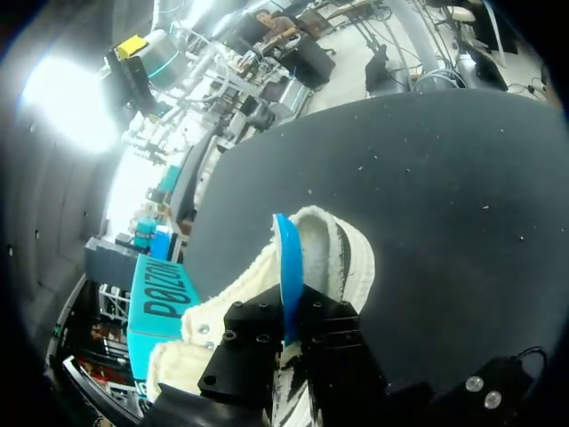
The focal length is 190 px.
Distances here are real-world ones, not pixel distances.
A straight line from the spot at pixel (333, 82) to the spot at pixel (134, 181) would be 5168 millimeters long.
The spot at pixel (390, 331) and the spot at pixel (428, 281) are 44 millimeters apart.
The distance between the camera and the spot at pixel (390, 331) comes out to 103 millimeters.
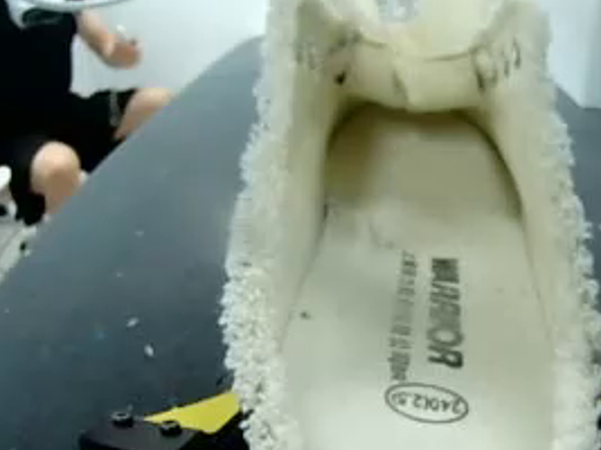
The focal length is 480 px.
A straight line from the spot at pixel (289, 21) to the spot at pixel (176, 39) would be 1648 millimeters long.
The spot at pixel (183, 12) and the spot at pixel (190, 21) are 42 millimeters apart.
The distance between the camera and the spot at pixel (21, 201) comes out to 1129 millimeters.
